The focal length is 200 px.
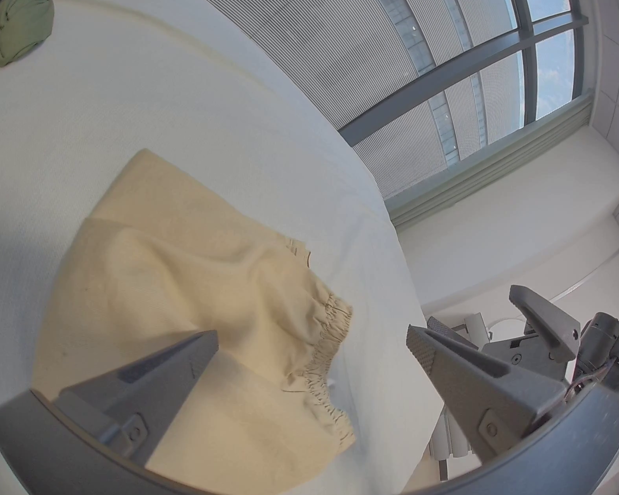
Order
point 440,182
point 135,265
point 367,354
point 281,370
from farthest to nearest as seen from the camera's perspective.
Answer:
point 440,182 > point 367,354 > point 281,370 > point 135,265

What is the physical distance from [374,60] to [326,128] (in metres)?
0.577

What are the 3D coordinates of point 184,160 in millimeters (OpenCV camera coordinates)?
(-129, -87, 177)

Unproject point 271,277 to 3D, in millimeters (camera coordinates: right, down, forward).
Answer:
(-30, 24, 161)

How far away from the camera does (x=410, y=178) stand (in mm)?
1569

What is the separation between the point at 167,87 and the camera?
7.07 inches

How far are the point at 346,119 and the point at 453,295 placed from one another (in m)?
1.632

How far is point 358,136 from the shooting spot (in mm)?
1154

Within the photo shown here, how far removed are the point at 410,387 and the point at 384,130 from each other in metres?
1.372

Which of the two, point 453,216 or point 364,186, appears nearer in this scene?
point 364,186

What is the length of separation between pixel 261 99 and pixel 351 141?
3.102 ft

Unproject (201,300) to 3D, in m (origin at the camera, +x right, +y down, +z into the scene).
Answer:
(-0.064, 0.032, 0.113)

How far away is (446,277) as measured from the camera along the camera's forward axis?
1.566m

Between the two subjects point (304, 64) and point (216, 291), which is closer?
point (216, 291)

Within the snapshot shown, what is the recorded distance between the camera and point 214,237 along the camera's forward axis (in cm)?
13.5

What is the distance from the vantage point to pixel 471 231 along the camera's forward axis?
1489 millimetres

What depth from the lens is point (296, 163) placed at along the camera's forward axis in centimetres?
39.0

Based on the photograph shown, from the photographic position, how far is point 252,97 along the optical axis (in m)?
0.353

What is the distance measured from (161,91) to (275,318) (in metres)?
0.287

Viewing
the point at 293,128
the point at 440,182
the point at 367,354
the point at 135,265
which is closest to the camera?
the point at 135,265

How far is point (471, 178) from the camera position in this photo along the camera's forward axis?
1.362 metres

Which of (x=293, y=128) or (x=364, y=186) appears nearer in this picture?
(x=293, y=128)

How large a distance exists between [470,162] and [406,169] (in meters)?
0.528
